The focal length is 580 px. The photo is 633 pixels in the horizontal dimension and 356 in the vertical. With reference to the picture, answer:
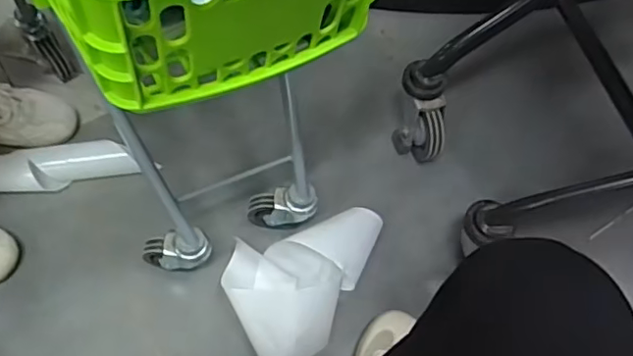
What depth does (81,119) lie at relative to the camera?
3.072 ft

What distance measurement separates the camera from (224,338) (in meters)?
0.78

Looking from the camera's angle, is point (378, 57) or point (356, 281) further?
point (378, 57)

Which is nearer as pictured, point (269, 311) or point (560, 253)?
point (560, 253)

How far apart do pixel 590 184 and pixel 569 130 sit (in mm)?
357

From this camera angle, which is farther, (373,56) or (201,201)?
(373,56)

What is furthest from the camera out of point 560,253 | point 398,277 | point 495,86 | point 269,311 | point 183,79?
point 495,86

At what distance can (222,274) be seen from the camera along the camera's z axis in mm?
820

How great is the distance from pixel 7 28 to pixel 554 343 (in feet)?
3.34

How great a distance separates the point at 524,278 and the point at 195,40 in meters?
0.27

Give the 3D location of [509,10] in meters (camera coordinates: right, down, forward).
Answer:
(0.265, -0.231, 0.832)

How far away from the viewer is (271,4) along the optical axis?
39.0 centimetres

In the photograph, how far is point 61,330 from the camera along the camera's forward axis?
76.1 cm

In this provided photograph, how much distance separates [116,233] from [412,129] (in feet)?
1.54

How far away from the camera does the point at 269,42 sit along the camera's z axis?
1.422 ft

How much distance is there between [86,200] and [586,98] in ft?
2.73

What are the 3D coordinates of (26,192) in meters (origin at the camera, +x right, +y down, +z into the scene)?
(-0.426, 0.022, 0.829)

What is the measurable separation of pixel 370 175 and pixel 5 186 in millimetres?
547

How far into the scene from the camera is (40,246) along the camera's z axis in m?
0.81

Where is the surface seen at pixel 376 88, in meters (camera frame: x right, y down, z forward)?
(0.103, -0.157, 1.046)

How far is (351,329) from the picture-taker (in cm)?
79.8

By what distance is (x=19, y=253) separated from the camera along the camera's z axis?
796 mm

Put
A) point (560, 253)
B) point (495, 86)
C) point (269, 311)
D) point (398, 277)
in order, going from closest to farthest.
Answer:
point (560, 253)
point (269, 311)
point (398, 277)
point (495, 86)
